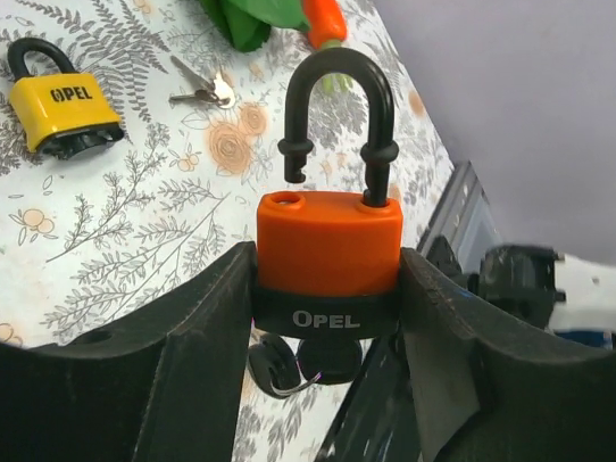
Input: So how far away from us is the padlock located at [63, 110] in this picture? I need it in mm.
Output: 239 millimeters
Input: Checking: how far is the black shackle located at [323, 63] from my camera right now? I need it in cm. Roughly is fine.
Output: 12 centimeters
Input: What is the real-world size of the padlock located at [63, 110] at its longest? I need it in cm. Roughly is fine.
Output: 7 centimeters
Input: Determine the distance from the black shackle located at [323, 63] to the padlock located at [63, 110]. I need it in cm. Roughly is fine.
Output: 19 centimeters
